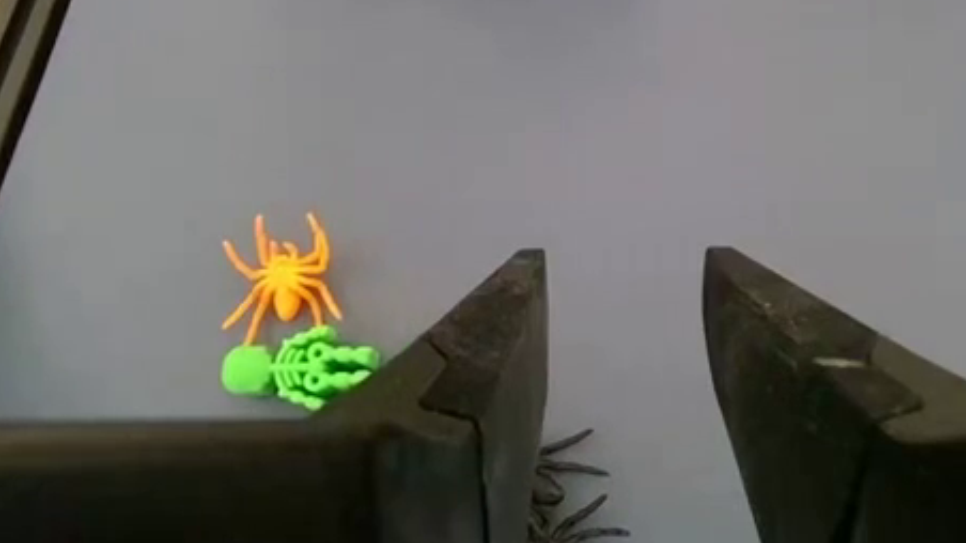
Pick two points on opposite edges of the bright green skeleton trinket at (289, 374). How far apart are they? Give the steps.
Physical size ≈ 3.5 cm
Edges: (227, 391), (376, 352)
Size in pixels = sqrt((376 - 227)^2 + (391 - 352)^2) = 154 px
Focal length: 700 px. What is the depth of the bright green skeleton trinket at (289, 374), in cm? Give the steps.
Distance = focal length * physical size / size in pixels = 700 * 3.5 / 154 = 15.9 cm
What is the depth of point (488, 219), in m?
0.185
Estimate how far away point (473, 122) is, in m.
0.198
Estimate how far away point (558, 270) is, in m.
0.178
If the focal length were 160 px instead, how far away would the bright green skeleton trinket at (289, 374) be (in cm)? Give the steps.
Distance = focal length * physical size / size in pixels = 160 * 3.5 / 154 = 3.6 cm
